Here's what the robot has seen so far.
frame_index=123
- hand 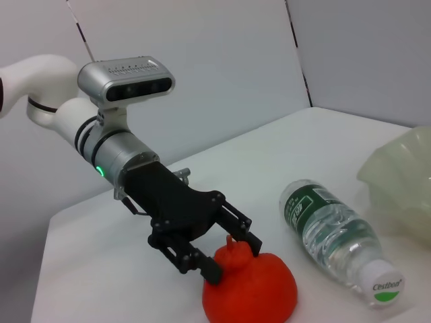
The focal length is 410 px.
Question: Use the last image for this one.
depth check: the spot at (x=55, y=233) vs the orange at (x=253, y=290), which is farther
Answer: the spot at (x=55, y=233)

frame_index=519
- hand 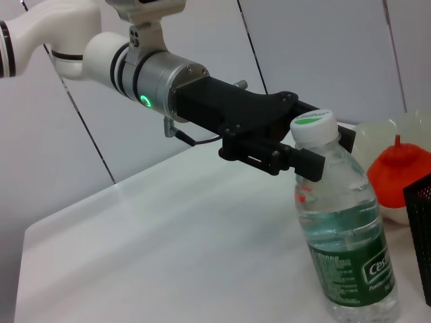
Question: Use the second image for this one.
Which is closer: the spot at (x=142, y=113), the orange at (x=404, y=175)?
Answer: the orange at (x=404, y=175)

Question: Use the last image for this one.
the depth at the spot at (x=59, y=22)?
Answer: approximately 40.9 centimeters

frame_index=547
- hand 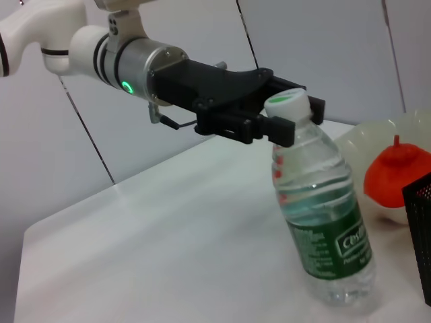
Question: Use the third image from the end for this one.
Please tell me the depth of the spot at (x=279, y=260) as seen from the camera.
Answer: approximately 38.3 centimeters

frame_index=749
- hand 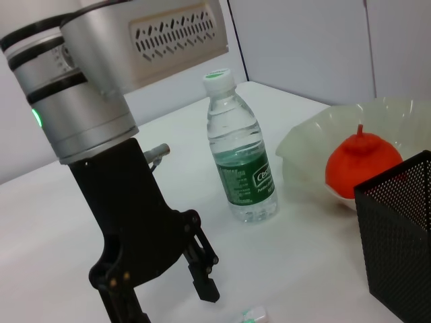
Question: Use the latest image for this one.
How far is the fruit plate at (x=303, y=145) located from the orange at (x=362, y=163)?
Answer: approximately 10.4 centimeters

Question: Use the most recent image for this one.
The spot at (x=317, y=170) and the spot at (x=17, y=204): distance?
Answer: approximately 51.4 centimeters

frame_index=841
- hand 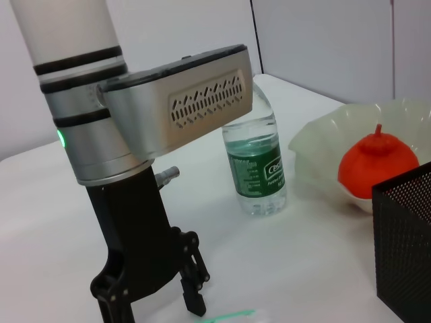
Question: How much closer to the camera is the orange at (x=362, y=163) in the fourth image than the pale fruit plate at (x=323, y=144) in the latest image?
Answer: 8.5 centimeters

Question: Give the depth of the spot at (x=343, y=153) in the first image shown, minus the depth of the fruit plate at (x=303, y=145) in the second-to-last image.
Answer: 11.4 centimeters

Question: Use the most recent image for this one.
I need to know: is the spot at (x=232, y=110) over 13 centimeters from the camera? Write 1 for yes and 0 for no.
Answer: 1

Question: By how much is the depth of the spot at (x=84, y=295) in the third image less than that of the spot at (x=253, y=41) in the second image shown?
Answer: 38.2 centimeters

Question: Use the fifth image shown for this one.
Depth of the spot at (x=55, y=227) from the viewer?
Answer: approximately 54.6 centimeters

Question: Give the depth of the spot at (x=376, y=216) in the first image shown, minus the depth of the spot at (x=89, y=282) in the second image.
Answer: -8.4 centimeters

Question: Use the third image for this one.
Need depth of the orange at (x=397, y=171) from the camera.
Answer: approximately 42.5 centimeters

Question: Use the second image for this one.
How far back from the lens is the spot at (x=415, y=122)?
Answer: approximately 53.1 centimeters

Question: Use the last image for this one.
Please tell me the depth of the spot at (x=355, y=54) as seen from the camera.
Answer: approximately 63.4 centimeters

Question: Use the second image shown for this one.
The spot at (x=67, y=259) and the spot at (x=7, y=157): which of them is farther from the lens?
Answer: the spot at (x=7, y=157)

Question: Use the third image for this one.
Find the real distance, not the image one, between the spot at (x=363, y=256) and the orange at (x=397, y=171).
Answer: approximately 13.4 centimeters

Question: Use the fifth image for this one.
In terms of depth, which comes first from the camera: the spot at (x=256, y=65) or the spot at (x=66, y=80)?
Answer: the spot at (x=66, y=80)

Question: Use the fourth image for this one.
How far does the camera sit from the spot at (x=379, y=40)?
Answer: approximately 55.1 centimeters

